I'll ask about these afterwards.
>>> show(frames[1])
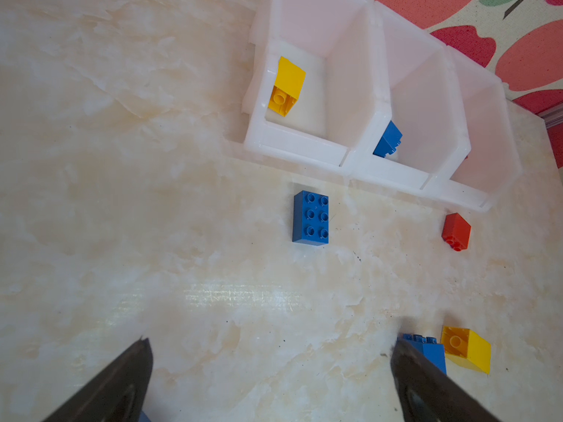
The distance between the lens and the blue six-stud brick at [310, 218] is 0.248 m.
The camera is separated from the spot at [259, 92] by 0.205 m.
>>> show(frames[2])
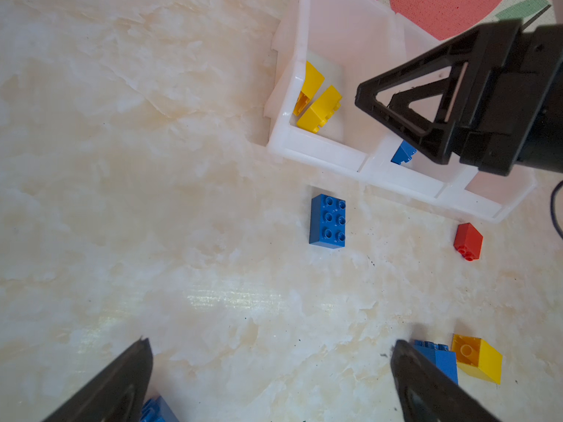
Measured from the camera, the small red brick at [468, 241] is 0.358 m away.
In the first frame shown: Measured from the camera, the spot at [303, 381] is 0.230 m away.
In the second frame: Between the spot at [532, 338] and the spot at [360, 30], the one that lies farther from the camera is the spot at [532, 338].
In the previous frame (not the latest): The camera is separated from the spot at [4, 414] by 0.145 m.
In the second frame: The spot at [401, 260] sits 0.316 m from the camera.
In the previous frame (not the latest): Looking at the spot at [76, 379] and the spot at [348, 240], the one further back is the spot at [348, 240].
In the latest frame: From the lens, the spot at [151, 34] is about 0.241 m away.
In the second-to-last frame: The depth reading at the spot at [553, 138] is 0.662 m.
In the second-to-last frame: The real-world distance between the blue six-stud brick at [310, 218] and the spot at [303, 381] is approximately 0.142 m.
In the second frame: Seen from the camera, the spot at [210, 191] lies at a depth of 0.231 m.
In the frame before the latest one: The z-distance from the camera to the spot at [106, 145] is 0.203 m.
